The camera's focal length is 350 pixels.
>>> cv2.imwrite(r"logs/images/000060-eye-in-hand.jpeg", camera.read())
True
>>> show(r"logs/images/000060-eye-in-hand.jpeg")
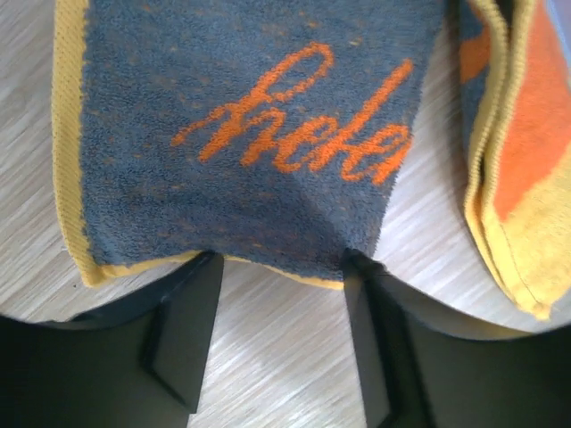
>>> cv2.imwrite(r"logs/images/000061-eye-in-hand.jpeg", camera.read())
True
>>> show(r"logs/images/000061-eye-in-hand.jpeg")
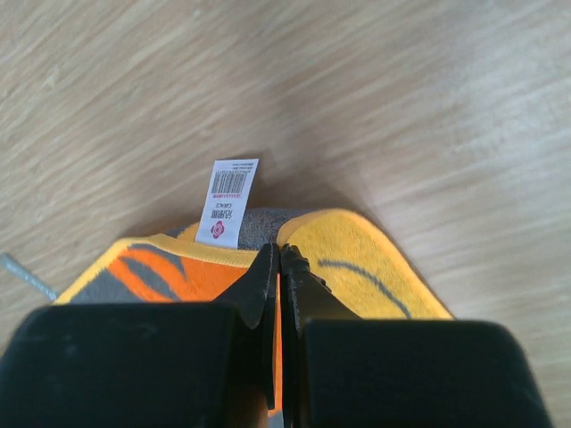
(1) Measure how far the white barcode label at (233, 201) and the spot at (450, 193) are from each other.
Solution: About 4.3 inches.
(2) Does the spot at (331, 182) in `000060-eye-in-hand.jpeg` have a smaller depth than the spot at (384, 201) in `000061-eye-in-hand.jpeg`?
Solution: Yes.
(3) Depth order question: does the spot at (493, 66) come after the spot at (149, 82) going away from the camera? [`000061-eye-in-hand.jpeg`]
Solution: No.
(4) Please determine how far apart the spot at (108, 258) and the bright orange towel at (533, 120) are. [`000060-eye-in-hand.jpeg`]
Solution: About 7.5 inches.
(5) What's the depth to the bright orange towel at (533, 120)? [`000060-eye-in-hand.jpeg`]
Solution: About 6.0 inches.
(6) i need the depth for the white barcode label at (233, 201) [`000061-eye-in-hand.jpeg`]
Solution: About 7.2 inches.
